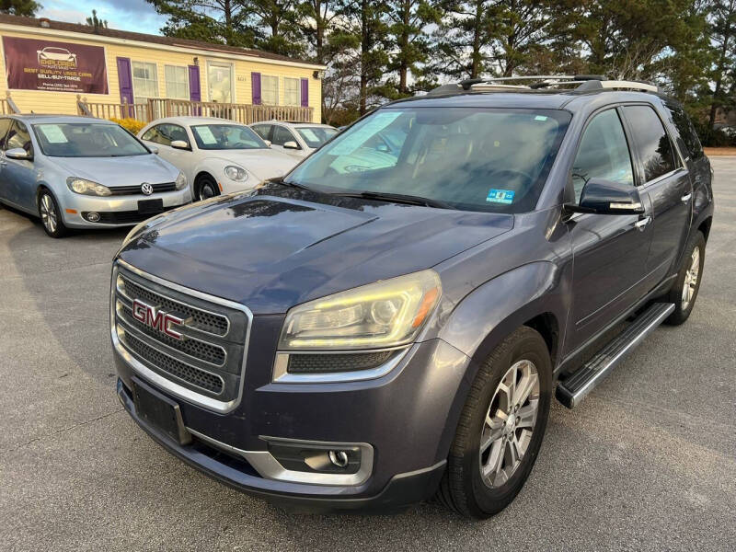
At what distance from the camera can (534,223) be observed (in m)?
2.51

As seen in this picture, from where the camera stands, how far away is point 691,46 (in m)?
38.1

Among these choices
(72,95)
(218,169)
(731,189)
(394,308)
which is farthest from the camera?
(72,95)

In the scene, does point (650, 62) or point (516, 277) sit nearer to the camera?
point (516, 277)

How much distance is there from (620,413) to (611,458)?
52 centimetres

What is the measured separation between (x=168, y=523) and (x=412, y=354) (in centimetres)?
132

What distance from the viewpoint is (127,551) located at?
86.4 inches

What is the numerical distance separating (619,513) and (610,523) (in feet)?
0.30

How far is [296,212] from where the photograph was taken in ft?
8.77

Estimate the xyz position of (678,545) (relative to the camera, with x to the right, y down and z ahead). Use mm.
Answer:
(1253, 1086, 2273)

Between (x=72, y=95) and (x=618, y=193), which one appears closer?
(x=618, y=193)

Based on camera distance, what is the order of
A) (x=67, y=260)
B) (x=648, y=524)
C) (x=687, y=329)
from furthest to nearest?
(x=67, y=260)
(x=687, y=329)
(x=648, y=524)

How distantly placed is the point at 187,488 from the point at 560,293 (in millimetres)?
1912

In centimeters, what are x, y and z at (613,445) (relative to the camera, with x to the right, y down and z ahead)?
(129, 89, 296)

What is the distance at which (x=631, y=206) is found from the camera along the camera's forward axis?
2.61 meters

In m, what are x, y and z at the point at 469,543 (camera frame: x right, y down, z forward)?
(0.41, 1.07, 2.26)

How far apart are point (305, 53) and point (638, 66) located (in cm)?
2171

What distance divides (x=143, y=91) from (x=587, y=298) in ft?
68.7

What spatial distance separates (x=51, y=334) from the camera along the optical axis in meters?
4.27

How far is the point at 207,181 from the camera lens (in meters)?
8.87

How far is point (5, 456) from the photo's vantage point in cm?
279

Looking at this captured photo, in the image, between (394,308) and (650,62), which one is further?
(650,62)

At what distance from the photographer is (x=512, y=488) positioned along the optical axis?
2.45m
